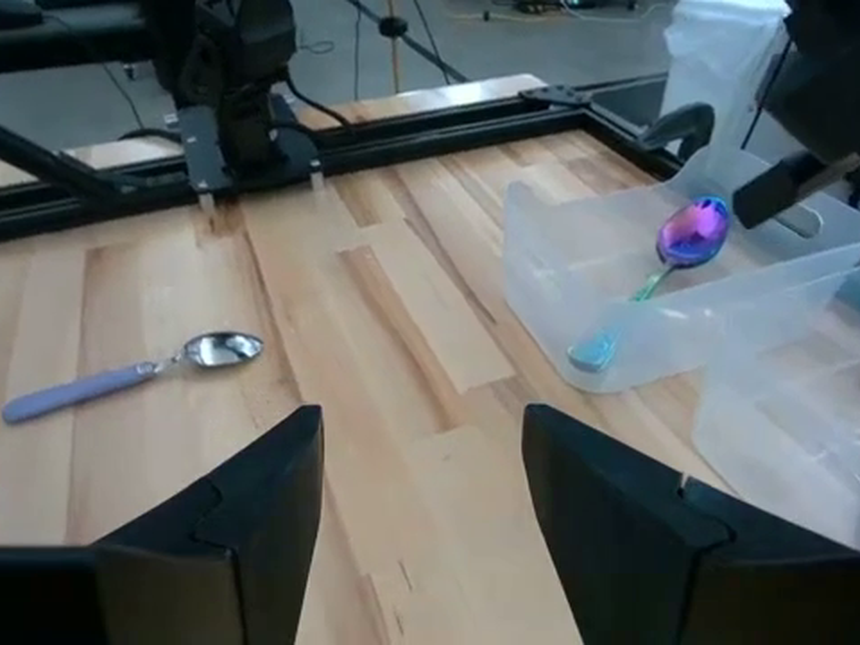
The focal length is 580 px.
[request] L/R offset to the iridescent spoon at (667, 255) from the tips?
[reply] Right 19.8 centimetres
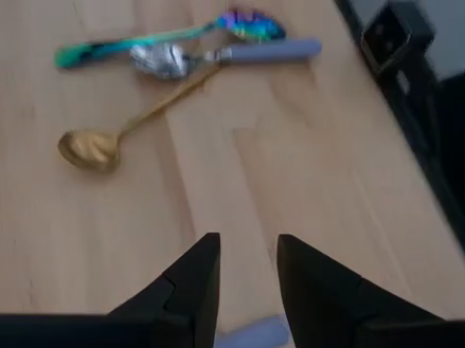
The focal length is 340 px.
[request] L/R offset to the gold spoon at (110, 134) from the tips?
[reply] Left 9.3 centimetres
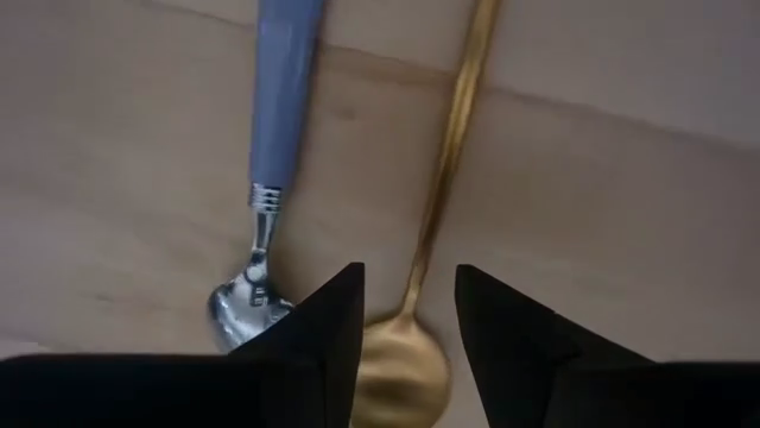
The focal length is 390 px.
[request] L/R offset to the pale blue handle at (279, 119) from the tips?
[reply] Left 4.0 centimetres
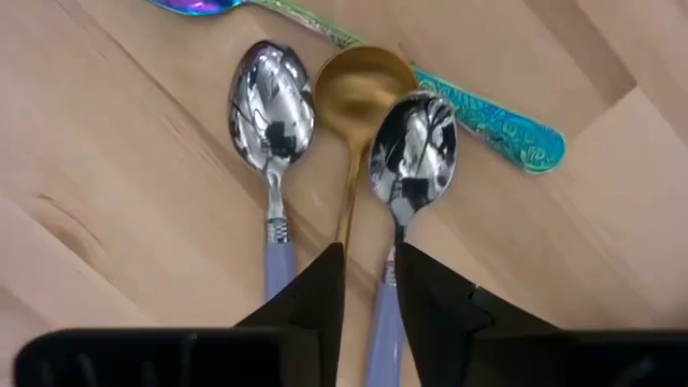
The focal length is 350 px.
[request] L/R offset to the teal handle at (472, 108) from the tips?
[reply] Right 4.1 centimetres
